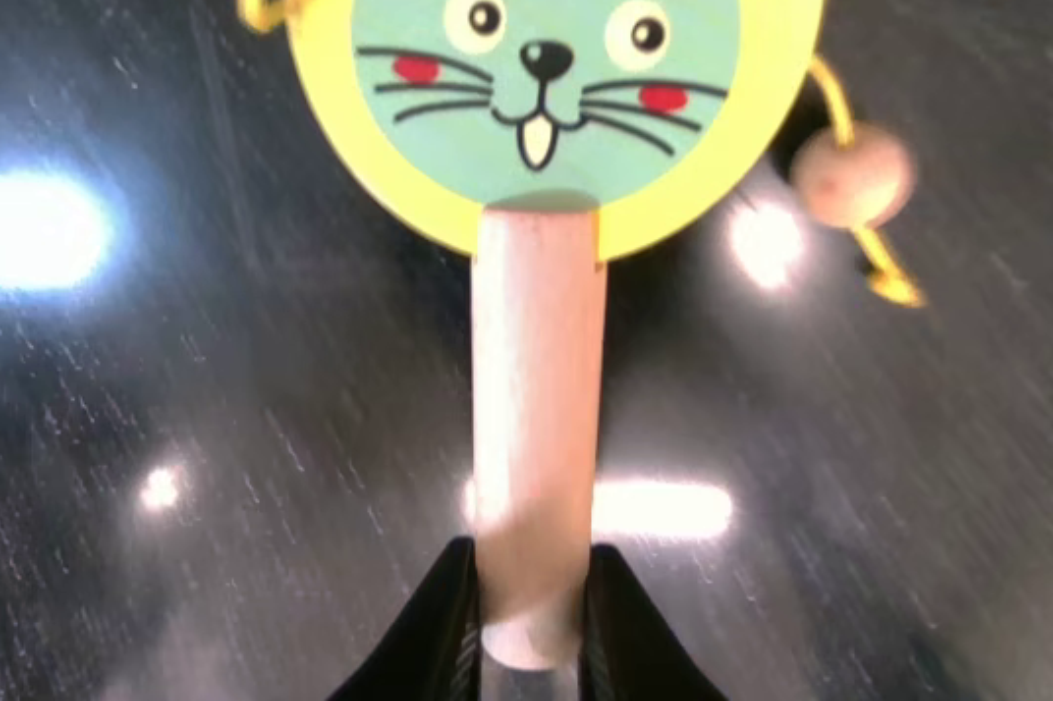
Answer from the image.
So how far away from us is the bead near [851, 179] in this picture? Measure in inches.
About 3in
